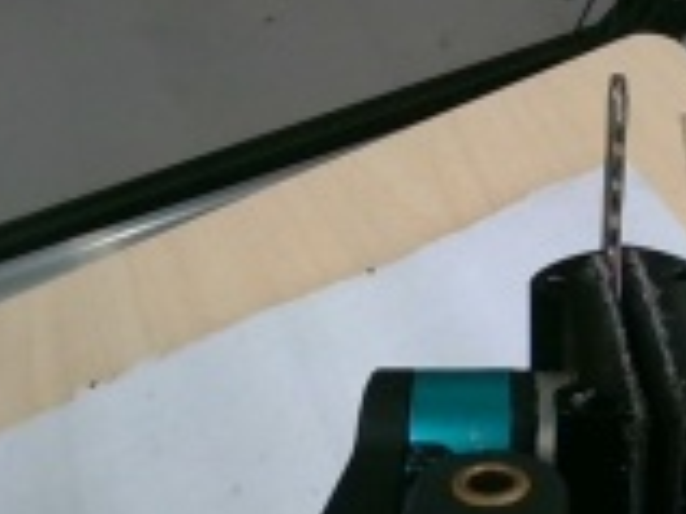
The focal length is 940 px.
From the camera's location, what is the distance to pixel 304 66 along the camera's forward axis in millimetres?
1540

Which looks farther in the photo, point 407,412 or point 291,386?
point 291,386

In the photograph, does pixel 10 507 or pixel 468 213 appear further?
pixel 468 213

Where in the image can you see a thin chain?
(610,179)

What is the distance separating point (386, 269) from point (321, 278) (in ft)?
0.14

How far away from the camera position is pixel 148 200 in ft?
4.60

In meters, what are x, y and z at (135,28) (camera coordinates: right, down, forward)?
(-0.333, -0.380, 1.672)

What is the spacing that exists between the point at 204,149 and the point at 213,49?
0.23 m

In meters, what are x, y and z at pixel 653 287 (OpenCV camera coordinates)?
(0.035, 0.003, 0.103)

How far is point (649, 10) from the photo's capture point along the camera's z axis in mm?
1246

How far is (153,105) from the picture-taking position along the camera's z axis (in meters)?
1.55

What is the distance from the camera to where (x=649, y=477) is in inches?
3.22

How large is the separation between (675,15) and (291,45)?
24.37 inches

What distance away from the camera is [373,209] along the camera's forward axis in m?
0.48

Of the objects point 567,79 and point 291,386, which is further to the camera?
point 567,79

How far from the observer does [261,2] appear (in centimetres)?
166.0

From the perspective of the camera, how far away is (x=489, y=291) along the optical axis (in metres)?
0.41

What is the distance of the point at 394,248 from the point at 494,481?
39.4 cm
